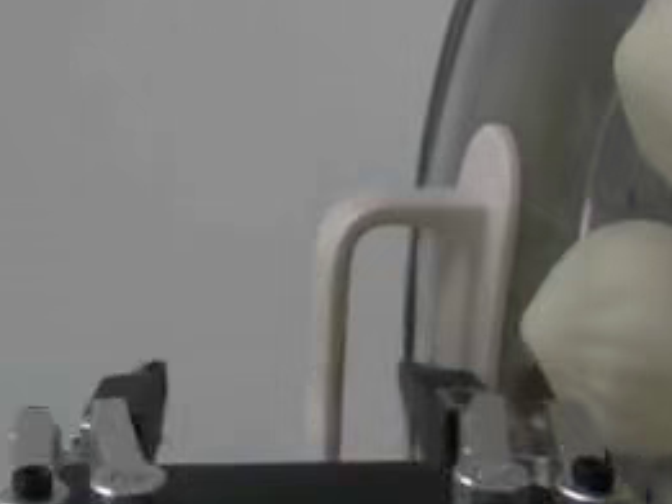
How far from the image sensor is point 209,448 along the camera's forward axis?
521 millimetres

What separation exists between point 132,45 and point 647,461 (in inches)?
14.07

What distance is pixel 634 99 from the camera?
0.24 m

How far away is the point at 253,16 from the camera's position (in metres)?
0.51

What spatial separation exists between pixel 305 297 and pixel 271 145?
0.10 metres

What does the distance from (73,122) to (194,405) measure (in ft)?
0.61

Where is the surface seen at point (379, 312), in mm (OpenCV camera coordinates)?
(25, 37, 540)

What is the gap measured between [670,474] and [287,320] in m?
0.27

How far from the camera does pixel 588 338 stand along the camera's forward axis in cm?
28.2

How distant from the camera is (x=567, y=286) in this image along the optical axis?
0.961 ft

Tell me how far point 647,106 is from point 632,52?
0.051 feet

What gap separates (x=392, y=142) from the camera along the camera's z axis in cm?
53.7

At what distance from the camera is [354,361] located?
539mm

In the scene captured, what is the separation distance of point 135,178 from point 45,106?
0.228 feet

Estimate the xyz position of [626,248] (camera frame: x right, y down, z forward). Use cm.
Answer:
(9.2, -0.2, 28.4)

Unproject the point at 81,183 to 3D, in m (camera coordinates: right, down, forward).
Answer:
(-0.155, -0.041, 0.496)

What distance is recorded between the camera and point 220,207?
515 mm

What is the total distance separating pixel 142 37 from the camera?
1.637 ft
